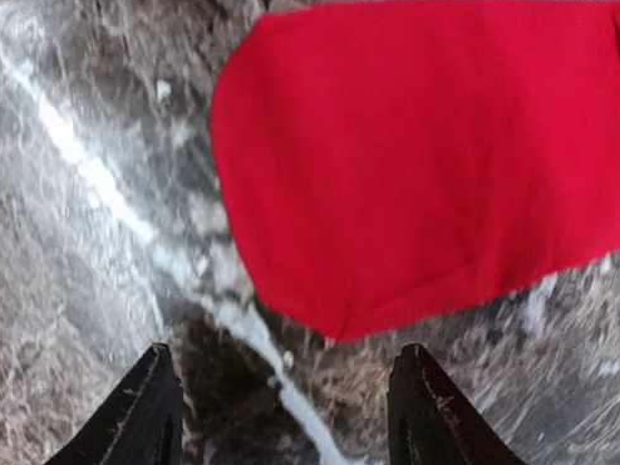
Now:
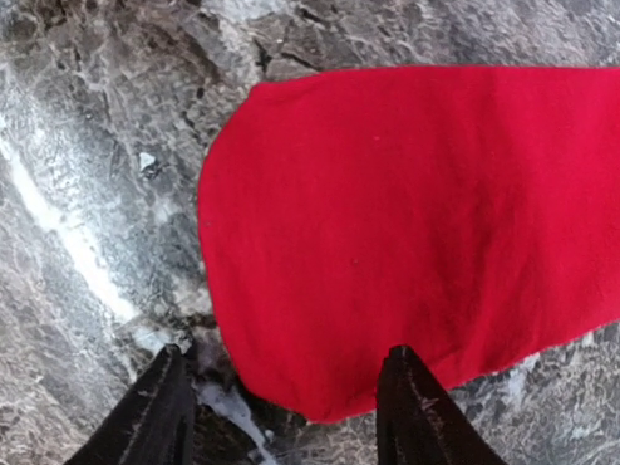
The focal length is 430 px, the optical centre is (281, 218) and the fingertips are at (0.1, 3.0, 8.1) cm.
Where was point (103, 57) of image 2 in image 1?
[122, 5]
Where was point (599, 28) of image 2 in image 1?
out of view
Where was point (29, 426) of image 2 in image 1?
[50, 361]
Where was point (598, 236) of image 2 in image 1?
[602, 155]
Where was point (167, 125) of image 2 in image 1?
[181, 59]
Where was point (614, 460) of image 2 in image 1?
out of view
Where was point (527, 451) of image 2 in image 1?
[554, 387]
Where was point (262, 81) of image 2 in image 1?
[266, 15]
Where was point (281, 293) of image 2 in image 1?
[292, 204]
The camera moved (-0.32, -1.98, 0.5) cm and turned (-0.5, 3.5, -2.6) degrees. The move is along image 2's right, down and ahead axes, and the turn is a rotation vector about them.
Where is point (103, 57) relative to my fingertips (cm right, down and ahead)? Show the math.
In image 1: (122, 5)
Lens distortion: too large to triangulate
Depth by eye ≈ 8.5 cm
Right of the camera ≈ -3.9 cm
Down from the camera ≈ -3.6 cm
Offset = (right, down, depth) − fingertips = (-3.9, -3.6, 8.5) − (0.1, 3.0, 8.1) = (-4.0, -6.6, 0.4) cm
Would the fingertips close on that exact spot? no
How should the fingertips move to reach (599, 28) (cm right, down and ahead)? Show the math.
In image 1: out of view, so can't triangulate
Depth by eye ≈ 10.1 cm
Right of the camera ≈ 10.0 cm
Down from the camera ≈ -6.0 cm
Offset = (right, down, depth) − fingertips = (10.0, -6.0, 10.1) − (0.1, 3.0, 8.1) = (9.9, -9.0, 2.0) cm
Would the fingertips close on that exact spot? no
